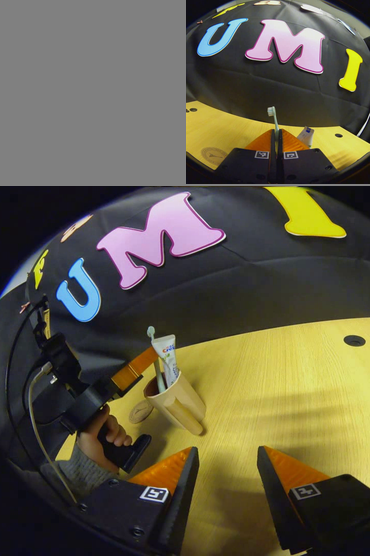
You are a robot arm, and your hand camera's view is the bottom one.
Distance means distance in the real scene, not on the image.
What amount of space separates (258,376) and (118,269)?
0.550 m

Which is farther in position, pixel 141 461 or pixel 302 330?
pixel 302 330

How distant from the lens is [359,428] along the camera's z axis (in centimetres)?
10.1

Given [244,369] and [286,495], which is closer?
[286,495]

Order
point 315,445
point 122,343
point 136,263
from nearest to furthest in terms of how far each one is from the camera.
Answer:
1. point 315,445
2. point 136,263
3. point 122,343

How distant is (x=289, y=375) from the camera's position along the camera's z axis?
0.247 m

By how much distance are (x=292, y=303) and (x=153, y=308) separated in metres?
0.424

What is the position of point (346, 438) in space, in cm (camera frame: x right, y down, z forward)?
(18.0, 9.1, 10.7)

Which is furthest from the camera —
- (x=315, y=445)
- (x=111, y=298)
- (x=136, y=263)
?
(x=111, y=298)

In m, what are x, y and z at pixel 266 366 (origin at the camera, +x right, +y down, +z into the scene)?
(0.161, -0.011, 0.302)

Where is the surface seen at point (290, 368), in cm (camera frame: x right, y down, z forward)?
(19.2, -0.7, 25.9)

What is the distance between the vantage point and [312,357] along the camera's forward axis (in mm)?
246

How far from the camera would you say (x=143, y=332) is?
63.6 cm

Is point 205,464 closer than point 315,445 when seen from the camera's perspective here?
No

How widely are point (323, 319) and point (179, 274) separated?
16.69 inches

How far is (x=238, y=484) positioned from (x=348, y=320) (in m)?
0.486

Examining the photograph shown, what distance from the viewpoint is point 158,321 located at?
1.847 ft

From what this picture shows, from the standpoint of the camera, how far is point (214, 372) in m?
0.387

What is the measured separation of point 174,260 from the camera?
35.2cm

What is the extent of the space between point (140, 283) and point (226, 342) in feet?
1.140

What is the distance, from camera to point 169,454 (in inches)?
9.93

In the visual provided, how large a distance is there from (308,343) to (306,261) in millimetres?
240

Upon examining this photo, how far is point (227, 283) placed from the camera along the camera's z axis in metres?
0.365
